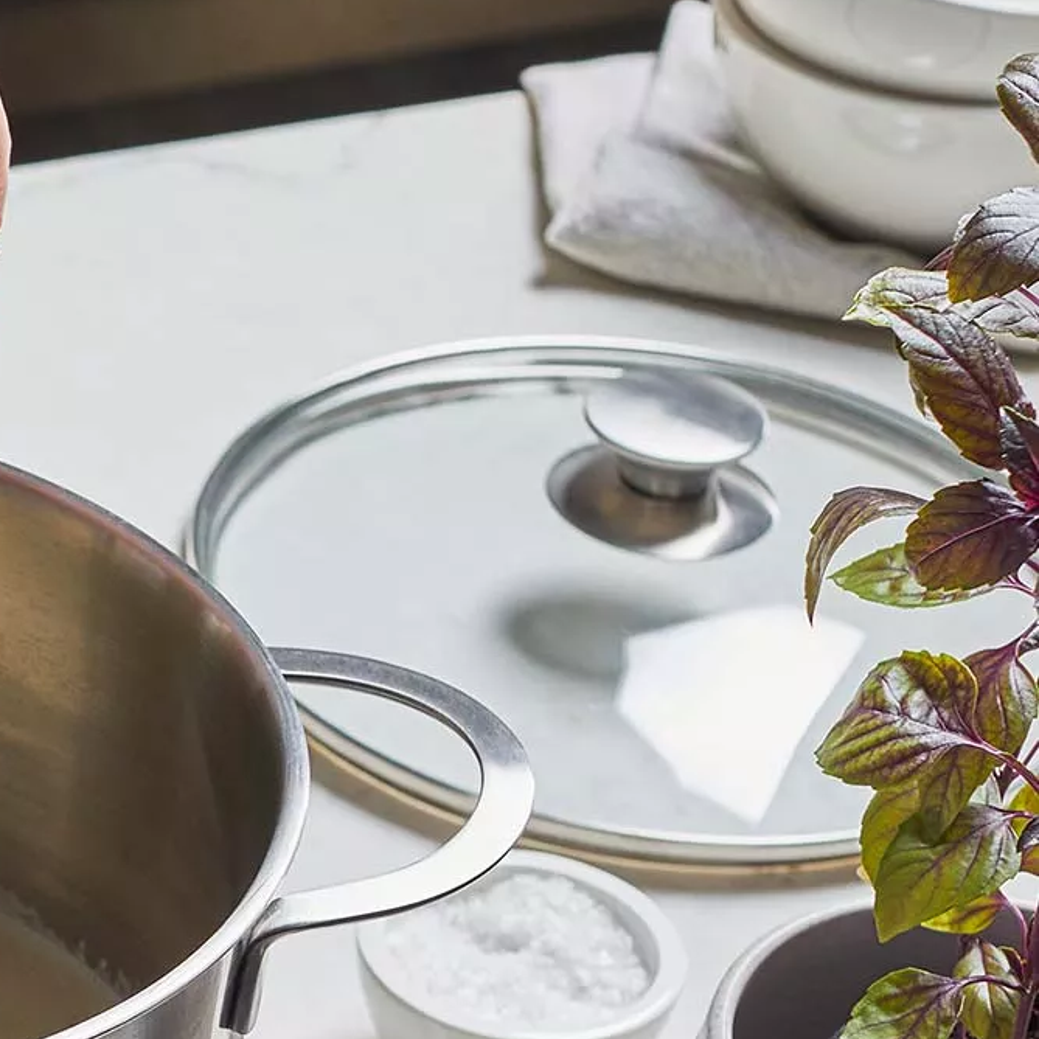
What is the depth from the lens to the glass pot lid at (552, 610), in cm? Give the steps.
Edges: (254, 420), (1008, 636)
Real span across the line of sight ≈ 21.9 cm
Span in the image = √((1008 − 254)² + (636 − 420)²) = 784 px
Focal length ≈ 5300 px
Distance from the camera = focal length × real span / span in the image = 5300 × 21.9 / 784 = 148.0 cm
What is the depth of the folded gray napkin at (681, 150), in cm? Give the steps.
Edges: (613, 55), (832, 322)
Real span across the line of sight ≈ 10.7 cm
Span in the image = √((832 − 613)² + (322 − 55)²) = 345 px
Distance from the camera = focal length × real span / span in the image = 5300 × 10.7 / 345 = 164.4 cm
